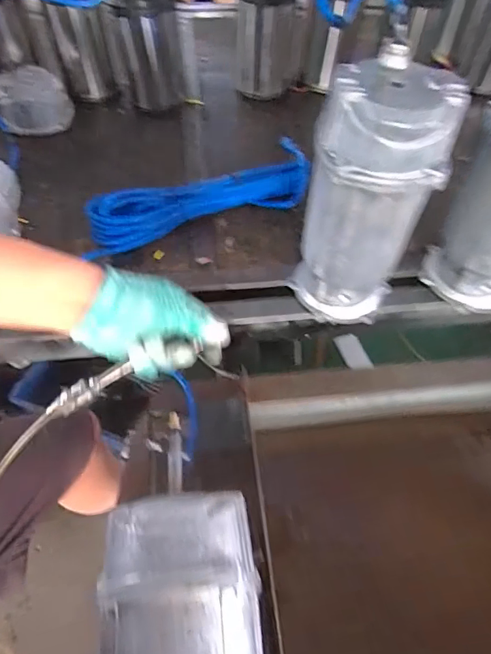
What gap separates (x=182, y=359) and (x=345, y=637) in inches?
14.57

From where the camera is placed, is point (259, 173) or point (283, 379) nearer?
point (283, 379)

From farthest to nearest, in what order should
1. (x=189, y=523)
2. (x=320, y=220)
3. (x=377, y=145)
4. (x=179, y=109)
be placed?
(x=179, y=109) > (x=320, y=220) > (x=377, y=145) > (x=189, y=523)

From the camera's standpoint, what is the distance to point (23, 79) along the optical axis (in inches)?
33.26

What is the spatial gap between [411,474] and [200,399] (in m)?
0.299

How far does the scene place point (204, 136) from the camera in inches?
35.51

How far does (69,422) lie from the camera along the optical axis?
0.632 metres

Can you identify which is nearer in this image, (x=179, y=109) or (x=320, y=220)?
(x=320, y=220)

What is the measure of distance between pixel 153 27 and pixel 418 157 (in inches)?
24.55

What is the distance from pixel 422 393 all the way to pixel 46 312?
1.525 ft

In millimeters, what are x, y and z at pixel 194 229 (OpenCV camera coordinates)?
(-83, -158, 723)

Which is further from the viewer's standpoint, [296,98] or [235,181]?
[296,98]

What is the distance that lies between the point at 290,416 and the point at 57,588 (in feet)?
3.198

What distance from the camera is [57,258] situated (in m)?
0.387

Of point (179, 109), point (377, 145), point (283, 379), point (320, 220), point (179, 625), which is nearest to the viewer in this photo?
point (179, 625)

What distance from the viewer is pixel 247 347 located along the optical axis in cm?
66.7

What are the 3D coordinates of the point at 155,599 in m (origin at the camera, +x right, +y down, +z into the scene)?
(-0.066, 0.198, 0.325)

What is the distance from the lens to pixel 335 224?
0.508 m

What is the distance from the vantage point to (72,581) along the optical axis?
117.7 centimetres

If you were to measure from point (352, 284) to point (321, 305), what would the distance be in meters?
0.077

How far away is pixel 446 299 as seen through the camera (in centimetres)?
64.5

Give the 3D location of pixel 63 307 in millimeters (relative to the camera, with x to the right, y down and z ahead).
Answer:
(-159, -17, 389)

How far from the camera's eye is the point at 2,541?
56.4cm
